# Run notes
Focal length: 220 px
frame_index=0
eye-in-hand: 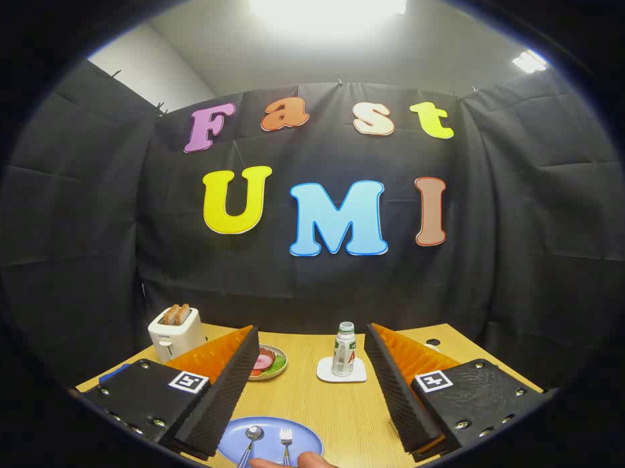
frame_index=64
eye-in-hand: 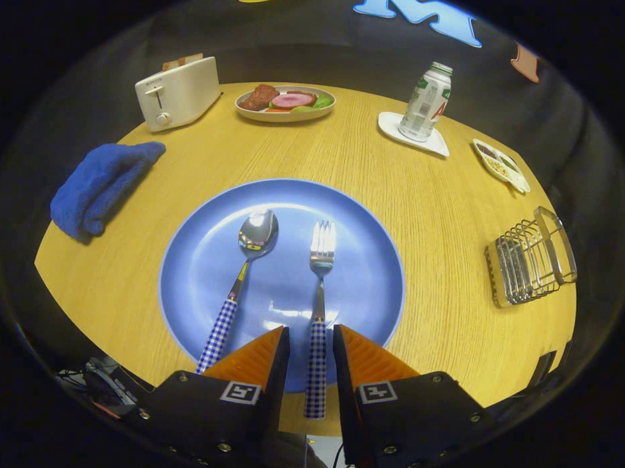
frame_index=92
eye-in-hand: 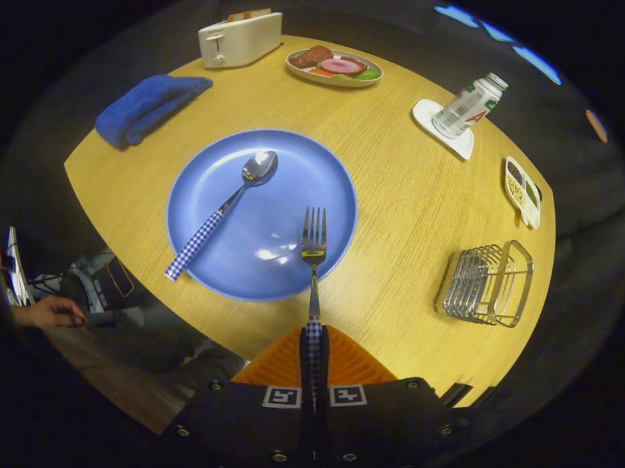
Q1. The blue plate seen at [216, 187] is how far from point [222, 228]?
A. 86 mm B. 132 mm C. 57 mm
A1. C. 57 mm

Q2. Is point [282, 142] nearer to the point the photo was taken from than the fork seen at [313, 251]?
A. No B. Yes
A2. A. No

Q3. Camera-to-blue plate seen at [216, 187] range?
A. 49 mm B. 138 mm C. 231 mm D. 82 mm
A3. C. 231 mm

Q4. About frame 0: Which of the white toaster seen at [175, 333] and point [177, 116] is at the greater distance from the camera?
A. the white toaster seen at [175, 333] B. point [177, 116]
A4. B. point [177, 116]

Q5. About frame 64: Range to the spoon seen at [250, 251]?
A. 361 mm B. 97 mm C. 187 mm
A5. C. 187 mm

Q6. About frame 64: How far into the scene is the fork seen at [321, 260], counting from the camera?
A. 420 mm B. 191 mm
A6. B. 191 mm

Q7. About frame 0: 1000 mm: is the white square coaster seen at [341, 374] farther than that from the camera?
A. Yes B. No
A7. B. No

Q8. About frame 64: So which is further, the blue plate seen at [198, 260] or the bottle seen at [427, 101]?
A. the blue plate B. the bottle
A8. B. the bottle

